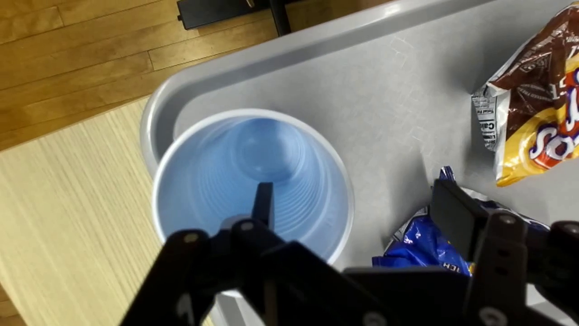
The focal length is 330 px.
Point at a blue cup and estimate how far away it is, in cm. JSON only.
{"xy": [250, 146], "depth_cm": 26.1}
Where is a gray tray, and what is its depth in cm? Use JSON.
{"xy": [374, 75], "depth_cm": 25.5}
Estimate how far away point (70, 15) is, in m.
0.932
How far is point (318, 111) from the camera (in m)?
0.260
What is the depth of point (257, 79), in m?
0.254
